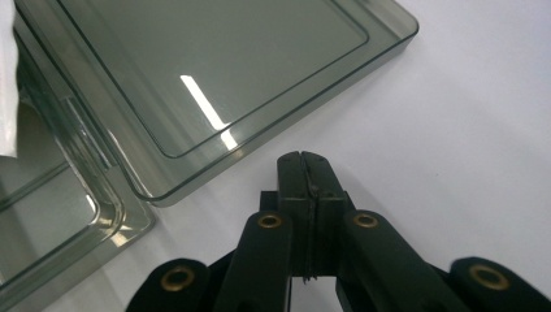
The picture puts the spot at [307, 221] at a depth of 3.1in.
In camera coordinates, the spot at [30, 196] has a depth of 4.7in.
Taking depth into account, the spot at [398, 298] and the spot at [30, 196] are 5.7in apart.
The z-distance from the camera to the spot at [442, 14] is 5.5in.
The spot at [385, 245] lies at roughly 2.4in from the camera.
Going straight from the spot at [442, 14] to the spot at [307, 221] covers 5.2in.
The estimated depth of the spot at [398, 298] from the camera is 1.9in.
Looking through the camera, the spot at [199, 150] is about 4.9in away.
